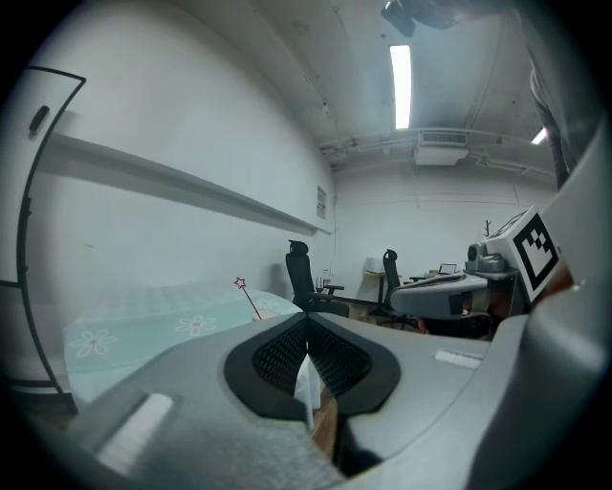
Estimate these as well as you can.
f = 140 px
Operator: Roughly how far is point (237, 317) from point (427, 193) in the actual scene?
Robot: It comes to 354.0 cm.
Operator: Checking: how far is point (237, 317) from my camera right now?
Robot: About 55.1 cm.
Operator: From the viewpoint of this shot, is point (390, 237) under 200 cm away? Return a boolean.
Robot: false
